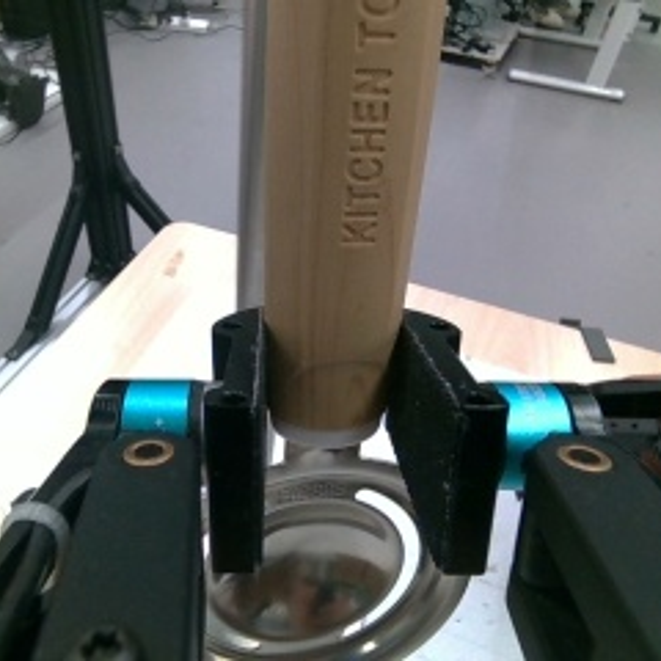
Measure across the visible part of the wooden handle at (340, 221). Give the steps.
Physical span ≈ 2.3 cm
Endpoints: (266, 217), (414, 225)
Span in the image = √((414 - 266)² + (225 - 217)²) = 148 px
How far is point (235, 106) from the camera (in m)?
2.228
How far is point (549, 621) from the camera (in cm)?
6.9
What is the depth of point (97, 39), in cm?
111.4
